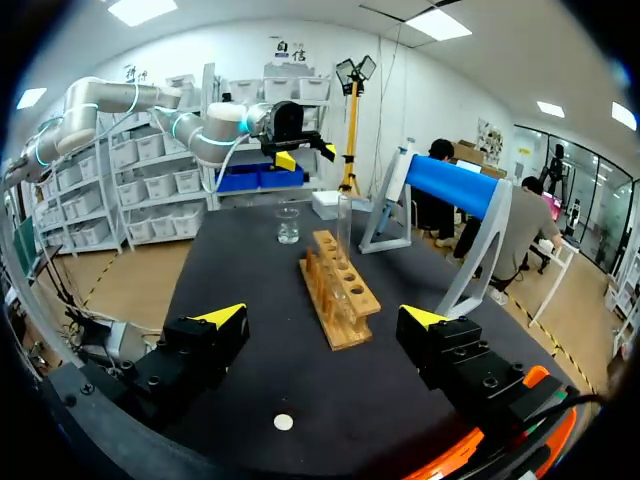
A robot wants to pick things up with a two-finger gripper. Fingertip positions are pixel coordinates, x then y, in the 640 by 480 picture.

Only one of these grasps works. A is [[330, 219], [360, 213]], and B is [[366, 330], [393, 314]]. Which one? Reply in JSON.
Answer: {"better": "A", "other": "slips"}

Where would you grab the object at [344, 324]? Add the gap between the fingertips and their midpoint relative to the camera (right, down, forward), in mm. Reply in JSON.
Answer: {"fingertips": [[327, 213], [355, 212]], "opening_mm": 44, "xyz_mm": [26, -31, 319]}

